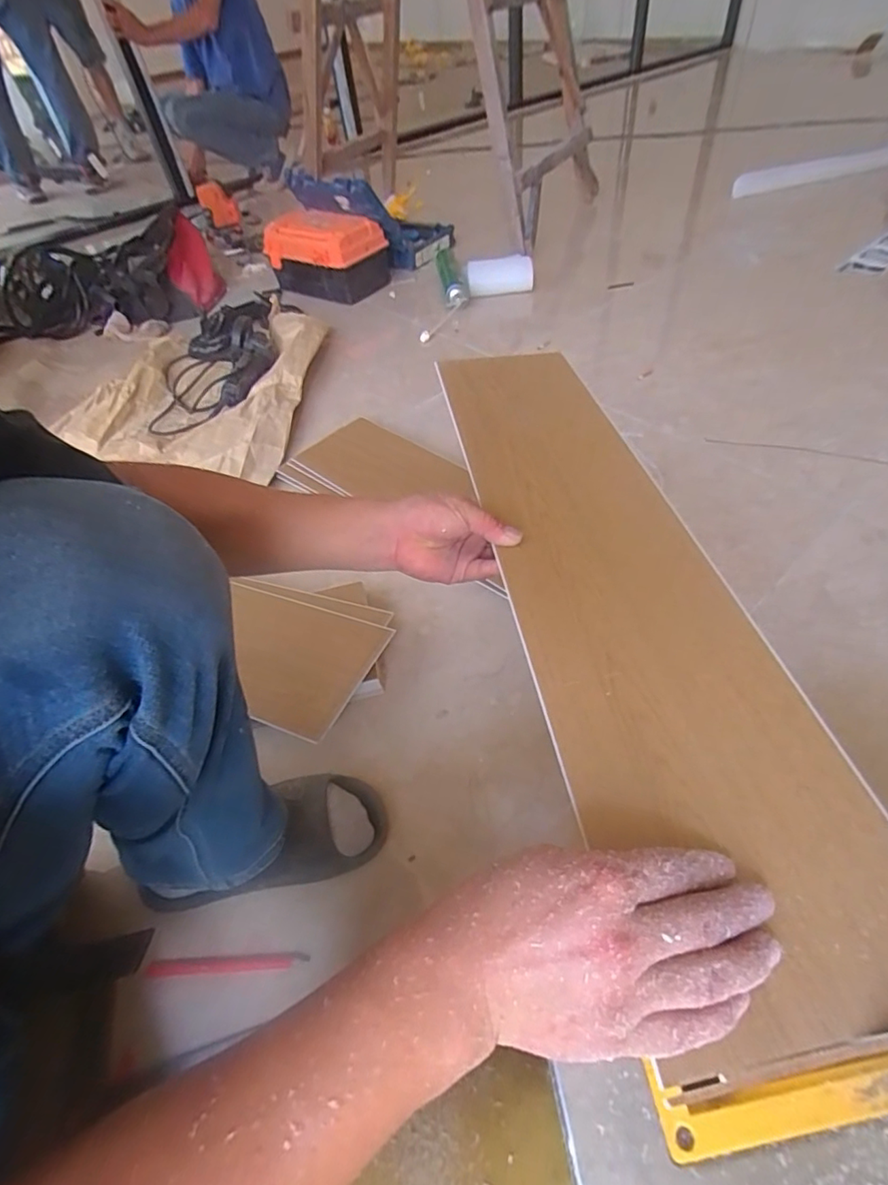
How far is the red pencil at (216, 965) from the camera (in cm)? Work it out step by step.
Opposite edges: (142, 970), (309, 959)
True size across the line of sight: about 16.9 cm
Size in the image = sqrt((309 - 142)^2 + (970 - 959)^2) = 167 px
Focal length: about 540 px
Distance = focal length * true size / size in the image = 540 * 16.9 / 167 = 54.6 cm
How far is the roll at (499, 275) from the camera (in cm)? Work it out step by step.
Opposite edges: (466, 279), (534, 272)
True size across the line of sight: about 19.8 cm
Size in the image = sqrt((534 - 466)^2 + (279 - 272)^2) = 68 px
Distance = focal length * true size / size in the image = 540 * 19.8 / 68 = 157.2 cm
